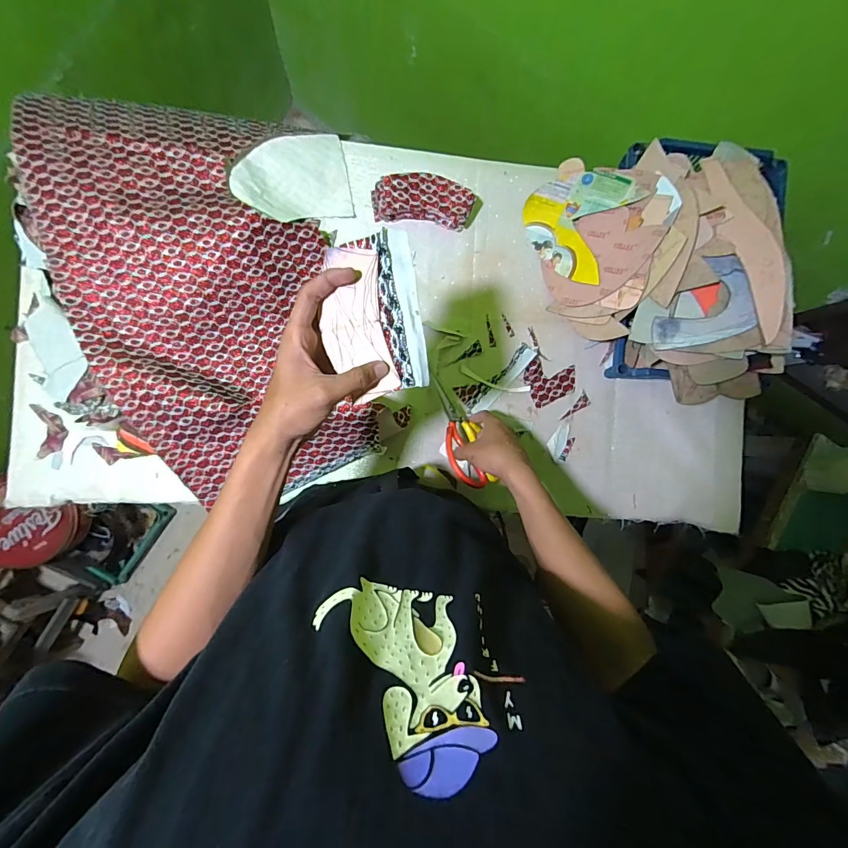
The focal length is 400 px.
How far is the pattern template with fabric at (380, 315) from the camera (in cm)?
36.1
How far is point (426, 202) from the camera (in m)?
0.635
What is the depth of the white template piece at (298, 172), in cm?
63.5
